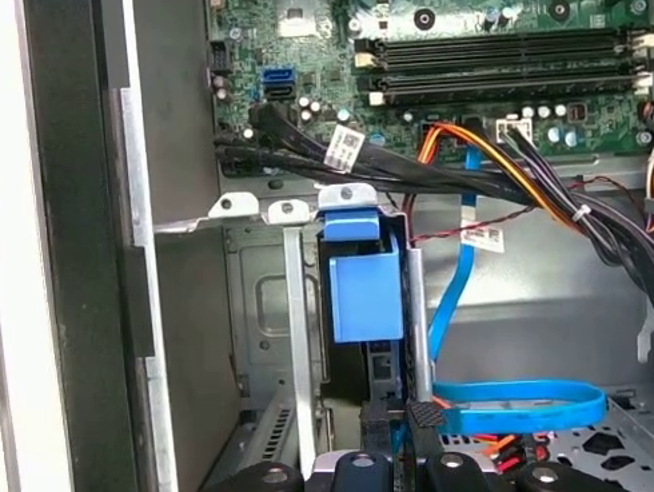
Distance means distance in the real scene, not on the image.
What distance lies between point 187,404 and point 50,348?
0.085 m

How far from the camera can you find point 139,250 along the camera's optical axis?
0.154 m

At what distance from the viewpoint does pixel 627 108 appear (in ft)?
0.921

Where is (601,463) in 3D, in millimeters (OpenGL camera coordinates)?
(133, -105, -251)

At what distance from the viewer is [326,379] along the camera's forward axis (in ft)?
0.553

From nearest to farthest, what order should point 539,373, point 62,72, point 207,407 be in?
point 62,72 → point 207,407 → point 539,373

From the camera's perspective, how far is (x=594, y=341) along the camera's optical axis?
0.312m

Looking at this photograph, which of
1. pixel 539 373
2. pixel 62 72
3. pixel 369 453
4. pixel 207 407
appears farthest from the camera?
pixel 539 373

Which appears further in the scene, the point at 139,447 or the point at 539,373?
the point at 539,373

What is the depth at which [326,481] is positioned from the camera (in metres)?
0.116

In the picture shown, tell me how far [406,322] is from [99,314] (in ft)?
0.297

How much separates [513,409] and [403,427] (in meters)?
0.037

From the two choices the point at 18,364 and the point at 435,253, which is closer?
the point at 18,364

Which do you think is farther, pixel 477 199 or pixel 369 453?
pixel 477 199

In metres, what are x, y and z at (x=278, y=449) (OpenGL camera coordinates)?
(-0.023, -0.098, -0.260)

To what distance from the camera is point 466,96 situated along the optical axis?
0.278m

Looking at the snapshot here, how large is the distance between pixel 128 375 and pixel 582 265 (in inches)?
10.29

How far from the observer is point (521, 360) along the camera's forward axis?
318 millimetres

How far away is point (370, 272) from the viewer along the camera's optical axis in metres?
0.160

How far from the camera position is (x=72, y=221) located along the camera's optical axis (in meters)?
0.148

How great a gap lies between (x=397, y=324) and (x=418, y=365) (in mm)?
21

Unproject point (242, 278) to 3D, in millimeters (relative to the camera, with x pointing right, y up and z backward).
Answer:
(-50, -19, -321)

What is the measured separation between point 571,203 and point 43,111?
0.208 meters
